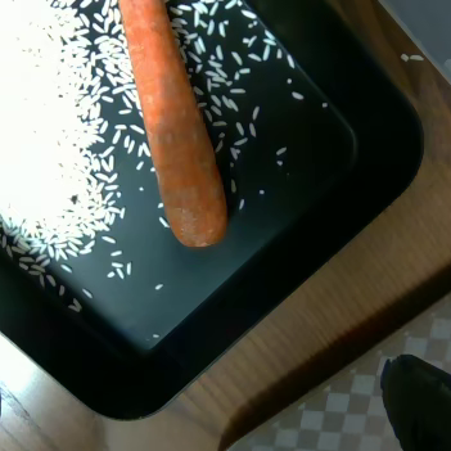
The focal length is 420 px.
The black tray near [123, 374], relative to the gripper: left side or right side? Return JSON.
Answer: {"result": "left"}
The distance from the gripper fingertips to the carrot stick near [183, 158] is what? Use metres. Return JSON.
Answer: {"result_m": 0.107}
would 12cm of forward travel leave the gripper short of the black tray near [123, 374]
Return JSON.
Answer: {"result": false}
